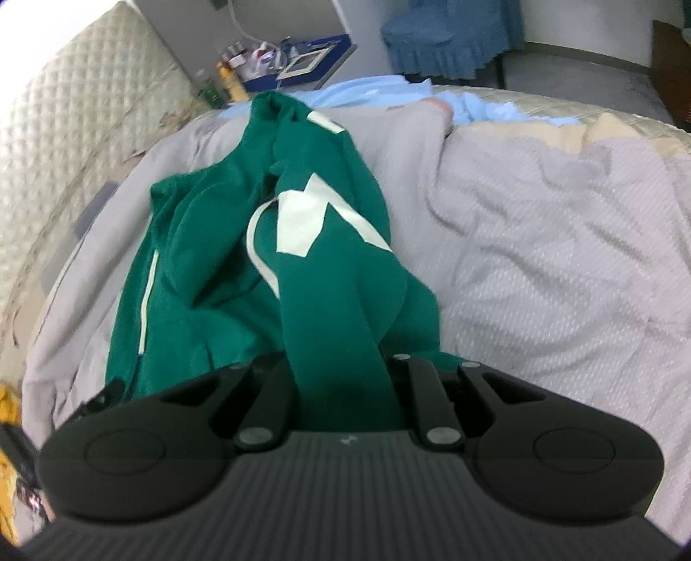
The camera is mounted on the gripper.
[request] whats closer to the camera the spot at (407, 172) or the cluttered nightstand at (294, 56)
[reply] Looks like the spot at (407, 172).
[request] is the spot at (436, 20) behind the spot at (122, 128) depth-wise
(yes/no)
[reply] Yes.
[request] What is the depth value of the spot at (212, 120)?
[reply] Looks like 679 millimetres.
[request] How far off is the spot at (574, 383) from whoever took this picture?
[reply] It's about 184 millimetres away.
[request] Compute the depth of the spot at (508, 287) in camera coordinates.
[reply] Approximately 240 millimetres.
